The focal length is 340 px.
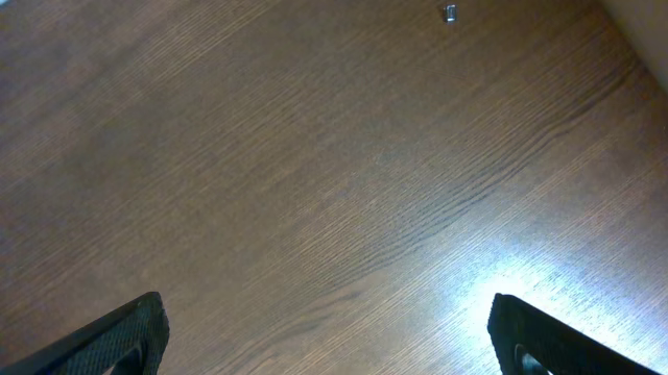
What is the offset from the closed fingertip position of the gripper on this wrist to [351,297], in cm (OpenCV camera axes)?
(1.9, 7.1, 22.8)

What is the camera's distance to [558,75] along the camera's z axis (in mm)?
335

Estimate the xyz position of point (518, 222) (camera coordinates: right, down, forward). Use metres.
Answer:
(0.184, 0.036, 0.331)

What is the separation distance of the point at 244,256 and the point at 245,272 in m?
0.015

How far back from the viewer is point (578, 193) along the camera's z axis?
1.094 feet

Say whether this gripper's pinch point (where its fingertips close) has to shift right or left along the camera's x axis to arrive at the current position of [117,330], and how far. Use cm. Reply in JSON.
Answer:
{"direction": "left", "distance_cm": 4.6}

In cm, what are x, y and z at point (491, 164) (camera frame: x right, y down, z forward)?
(15.7, -2.2, 33.1)

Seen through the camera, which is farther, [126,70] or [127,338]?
[126,70]

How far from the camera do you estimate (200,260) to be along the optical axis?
1.045 ft

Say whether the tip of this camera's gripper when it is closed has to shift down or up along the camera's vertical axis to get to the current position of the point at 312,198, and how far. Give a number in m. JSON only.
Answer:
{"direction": "up", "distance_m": 0.023}

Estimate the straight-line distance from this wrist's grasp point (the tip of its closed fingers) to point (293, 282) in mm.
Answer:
236

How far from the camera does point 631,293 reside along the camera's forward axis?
334 millimetres

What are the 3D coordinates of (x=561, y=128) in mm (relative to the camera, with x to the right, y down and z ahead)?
(229, -57, 334)

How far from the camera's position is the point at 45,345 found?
0.312 meters

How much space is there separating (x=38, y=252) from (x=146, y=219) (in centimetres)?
10.5

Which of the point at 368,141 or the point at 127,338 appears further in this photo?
the point at 368,141

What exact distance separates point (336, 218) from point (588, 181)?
253 millimetres

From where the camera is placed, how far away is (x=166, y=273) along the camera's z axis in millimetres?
317

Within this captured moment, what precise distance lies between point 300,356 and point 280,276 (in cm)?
7.9

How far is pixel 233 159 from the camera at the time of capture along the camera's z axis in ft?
1.054

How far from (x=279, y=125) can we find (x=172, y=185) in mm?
116

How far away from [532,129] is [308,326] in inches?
11.48

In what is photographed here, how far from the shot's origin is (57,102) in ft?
1.037

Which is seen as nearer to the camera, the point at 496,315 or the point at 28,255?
the point at 496,315

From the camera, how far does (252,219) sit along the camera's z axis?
32.1 cm
